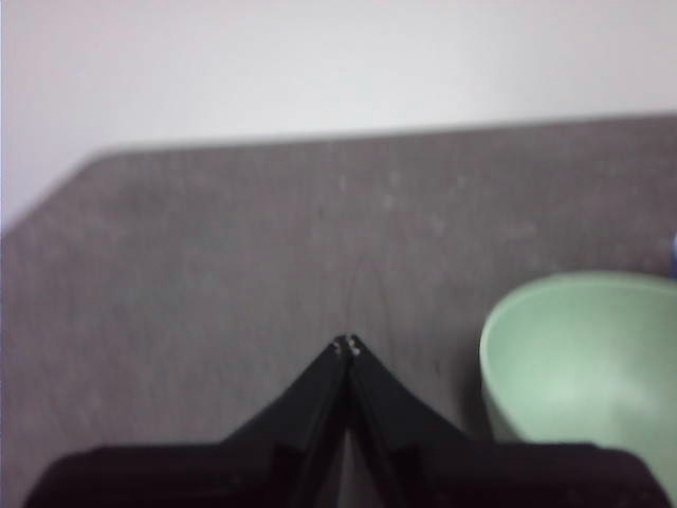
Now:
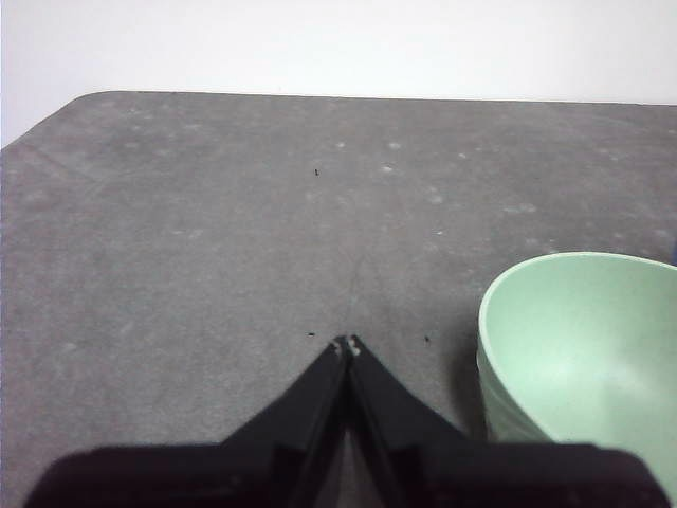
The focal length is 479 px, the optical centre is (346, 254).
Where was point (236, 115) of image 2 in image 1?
[241, 162]
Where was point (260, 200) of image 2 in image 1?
[268, 243]
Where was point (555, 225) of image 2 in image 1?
[557, 245]
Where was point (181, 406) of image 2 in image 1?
hidden
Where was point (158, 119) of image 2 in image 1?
[167, 171]
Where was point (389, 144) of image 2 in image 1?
[390, 178]
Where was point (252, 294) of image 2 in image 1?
[263, 337]
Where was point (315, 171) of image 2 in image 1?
[319, 211]
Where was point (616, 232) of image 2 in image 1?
[617, 246]
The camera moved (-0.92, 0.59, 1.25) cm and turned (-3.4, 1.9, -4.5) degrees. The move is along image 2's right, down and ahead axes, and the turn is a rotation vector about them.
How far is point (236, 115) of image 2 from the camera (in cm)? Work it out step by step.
In image 1: (241, 162)
Lens distortion: small
With the camera's turn undone = (241, 162) rotated by (3.4, -1.9, 4.5) degrees = (232, 123)
Disparity in y = 123 - 115 = 8 px, too small to triangulate
Depth ~ 66.2 cm
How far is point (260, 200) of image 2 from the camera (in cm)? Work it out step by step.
In image 1: (268, 243)
Lens distortion: small
With the camera's turn undone = (268, 243) rotated by (3.4, -1.9, 4.5) degrees = (254, 208)
Disparity in y = 208 - 200 = 8 px, too small to triangulate
Depth ~ 45.9 cm
